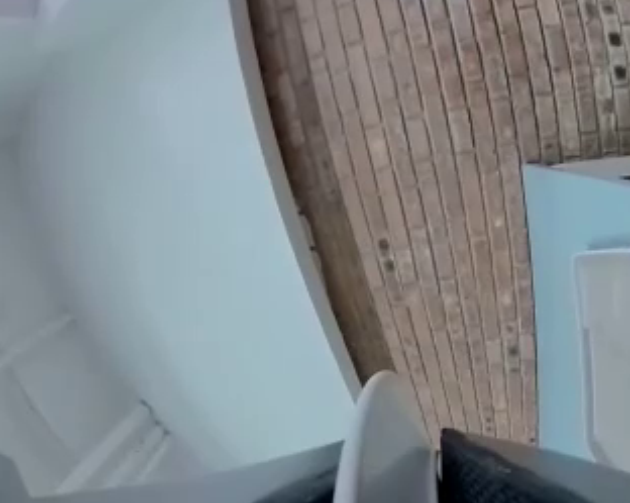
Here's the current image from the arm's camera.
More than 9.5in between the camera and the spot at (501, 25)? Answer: Yep.
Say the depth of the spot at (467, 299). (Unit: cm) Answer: 85.8
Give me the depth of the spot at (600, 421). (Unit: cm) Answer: 25.8
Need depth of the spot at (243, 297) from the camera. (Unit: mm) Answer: 1046
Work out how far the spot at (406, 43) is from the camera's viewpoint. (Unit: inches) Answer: 28.5
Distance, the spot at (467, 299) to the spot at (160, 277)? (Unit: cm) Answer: 110.8
